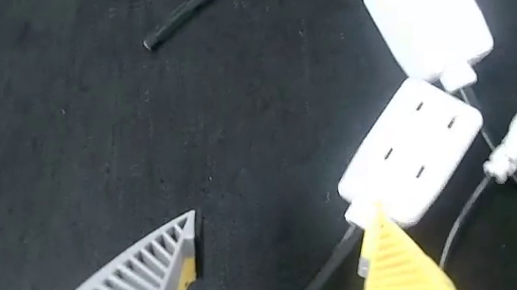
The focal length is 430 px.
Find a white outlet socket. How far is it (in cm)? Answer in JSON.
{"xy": [412, 157], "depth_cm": 15.1}
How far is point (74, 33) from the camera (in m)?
0.21
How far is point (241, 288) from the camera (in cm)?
16.4
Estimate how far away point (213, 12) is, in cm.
20.0
